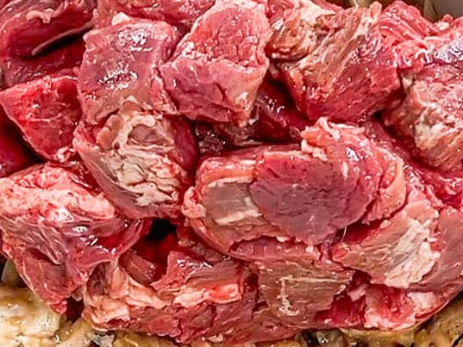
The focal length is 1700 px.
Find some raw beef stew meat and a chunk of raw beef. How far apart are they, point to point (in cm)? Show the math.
Raw beef stew meat: at (227, 139), depth ≈ 50.1 cm
Chunk of raw beef: at (290, 189), depth ≈ 47.9 cm
Difference across the image ≈ 2.4 cm
Depth difference = 50.1 − 47.9 = 2.2 cm
Distance = √(difference across the image² + depth difference²) = √(2.4² + 2.2²) = 3.3 cm
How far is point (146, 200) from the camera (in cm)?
49.7
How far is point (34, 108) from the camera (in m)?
0.51
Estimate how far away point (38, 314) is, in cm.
53.2
